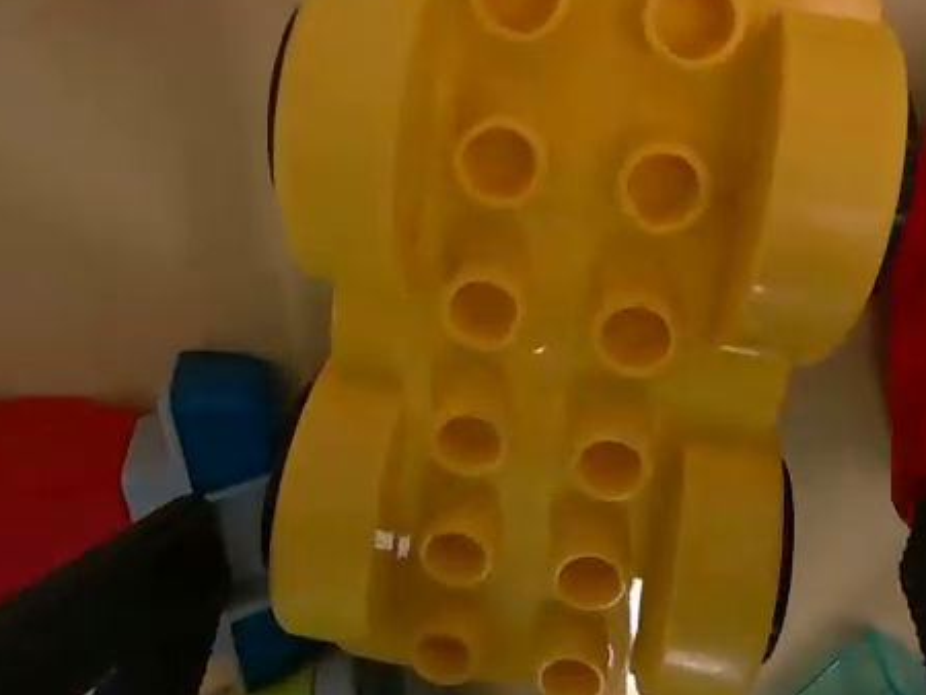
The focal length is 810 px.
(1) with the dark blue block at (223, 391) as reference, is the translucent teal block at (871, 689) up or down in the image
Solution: down
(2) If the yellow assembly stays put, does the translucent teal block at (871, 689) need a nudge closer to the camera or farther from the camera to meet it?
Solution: closer
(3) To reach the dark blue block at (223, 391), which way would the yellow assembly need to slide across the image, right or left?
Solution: left
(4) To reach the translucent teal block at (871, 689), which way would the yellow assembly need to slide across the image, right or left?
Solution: right
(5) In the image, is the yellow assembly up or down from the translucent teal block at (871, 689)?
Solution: up
